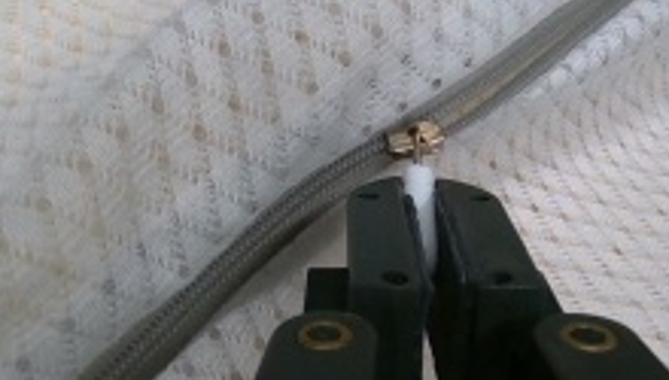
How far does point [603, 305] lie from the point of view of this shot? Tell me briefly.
Its depth is about 14.0 cm.
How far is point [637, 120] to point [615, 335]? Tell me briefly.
Straight line: 11.4 cm.
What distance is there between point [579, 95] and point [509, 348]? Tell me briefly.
Straight line: 9.7 cm.
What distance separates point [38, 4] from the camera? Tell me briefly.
I'd say 14.3 cm.
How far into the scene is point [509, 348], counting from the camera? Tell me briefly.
It's about 7.7 cm away.
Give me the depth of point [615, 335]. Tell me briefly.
Roughly 7.0 cm.
